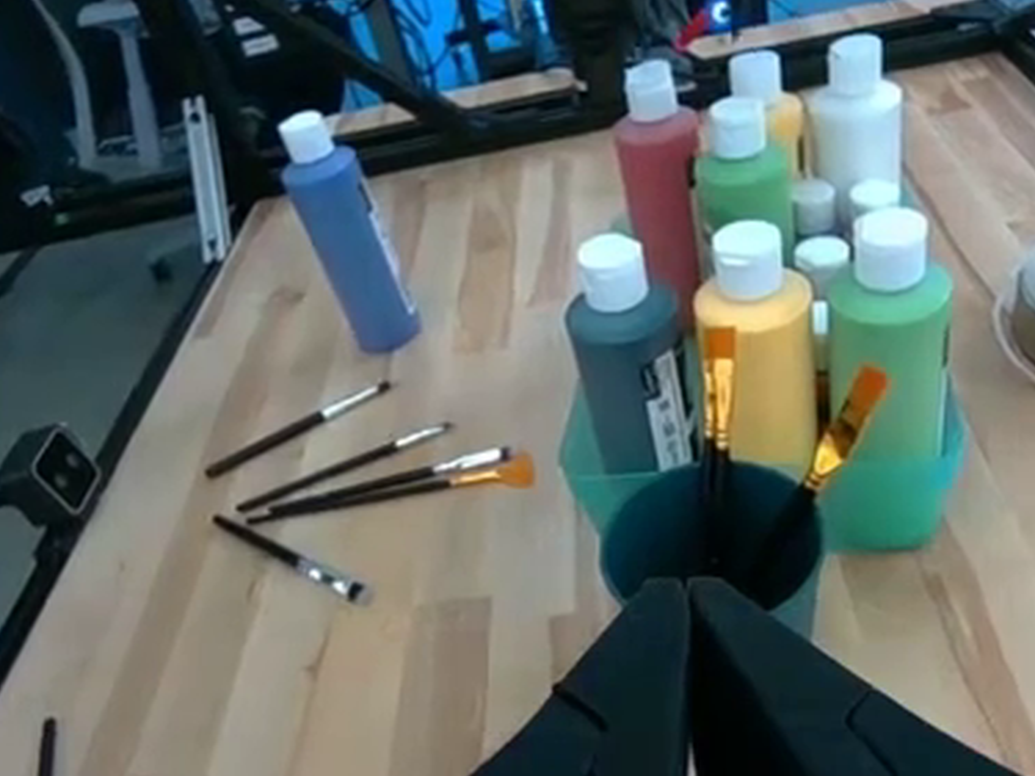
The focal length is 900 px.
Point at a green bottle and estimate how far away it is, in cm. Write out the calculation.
Location: (746, 169)
Endpoints: (698, 183), (791, 176)
Size in the image = √((791 - 698)² + (183 - 176)²) = 93 px
Physical size ≈ 4.7 cm
Distance from the camera = focal length × physical size / size in the image = 900 × 4.7 / 93 = 45.5 cm
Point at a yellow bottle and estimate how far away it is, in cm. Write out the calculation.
Location: (752, 67)
Endpoints: (745, 53), (803, 169)
Size in the image = √((803 - 745)² + (169 - 53)²) = 130 px
Physical size ≈ 7.3 cm
Distance from the camera = focal length × physical size / size in the image = 900 × 7.3 / 130 = 50.5 cm
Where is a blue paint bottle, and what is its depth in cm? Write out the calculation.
Location: (324, 175)
Endpoints: (296, 117), (400, 346)
Size in the image = √((400 - 296)² + (346 - 117)²) = 252 px
Physical size ≈ 16.5 cm
Distance from the camera = focal length × physical size / size in the image = 900 × 16.5 / 252 = 58.9 cm
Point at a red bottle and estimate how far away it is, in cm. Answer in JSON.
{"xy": [661, 128], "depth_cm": 50.1}
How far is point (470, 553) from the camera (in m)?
0.49
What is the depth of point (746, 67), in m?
0.48
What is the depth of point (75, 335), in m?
2.60
